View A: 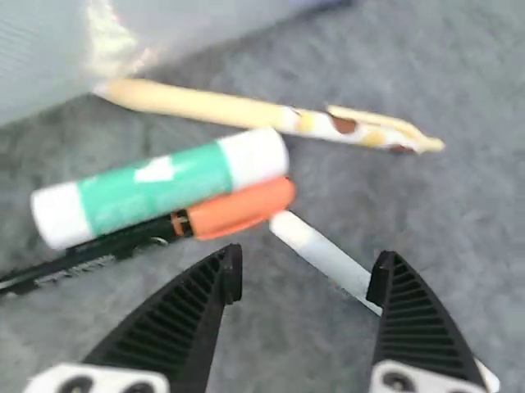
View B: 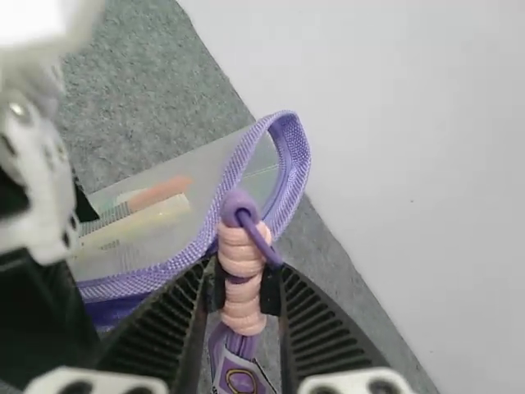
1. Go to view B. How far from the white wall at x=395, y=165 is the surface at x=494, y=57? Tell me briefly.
6.2 inches
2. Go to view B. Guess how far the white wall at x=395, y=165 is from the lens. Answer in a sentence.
The depth is 19.1 inches.
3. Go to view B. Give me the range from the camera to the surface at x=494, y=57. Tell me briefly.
Roughly 15.5 inches from the viewpoint.
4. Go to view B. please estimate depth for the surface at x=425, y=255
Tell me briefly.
20.1 inches or so.
